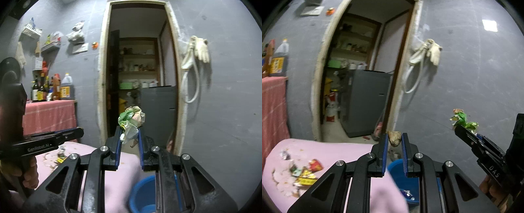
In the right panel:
Prompt: what depth is the blue bucket near (x=401, y=177) at
a. 169 mm
b. 488 mm
c. 287 mm
d. 830 mm
Response: b

Prompt: Is the grey cabinet near (x=367, y=101) or the wrapper near (x=462, y=119) the nearer one?
a. the wrapper
b. the grey cabinet
Response: a

Prompt: What depth does the camera see the pink table near (x=335, y=151) at?
a. 2613 mm
b. 1280 mm
c. 307 mm
d. 627 mm
Response: c

Prompt: What's the straight distance from the point at (x=417, y=64) over to the point at (x=454, y=35)?
a. 268 mm
b. 457 mm
Response: b

